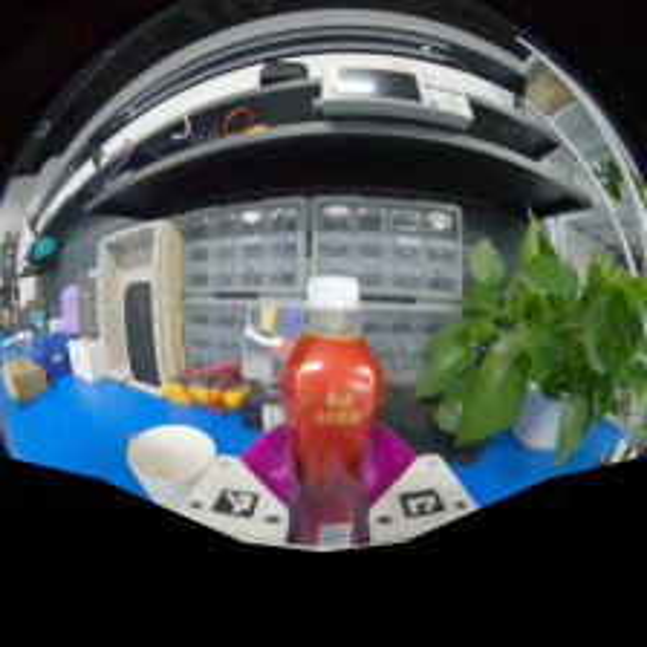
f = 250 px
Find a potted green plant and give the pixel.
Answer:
column 535, row 348
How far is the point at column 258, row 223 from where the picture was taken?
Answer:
approx. 43.9 cm
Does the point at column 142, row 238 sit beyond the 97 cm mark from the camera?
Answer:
no
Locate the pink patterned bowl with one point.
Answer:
I can't answer that: there isn't a pink patterned bowl in the photo.
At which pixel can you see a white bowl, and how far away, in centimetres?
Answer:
column 171, row 454, 19.3 cm
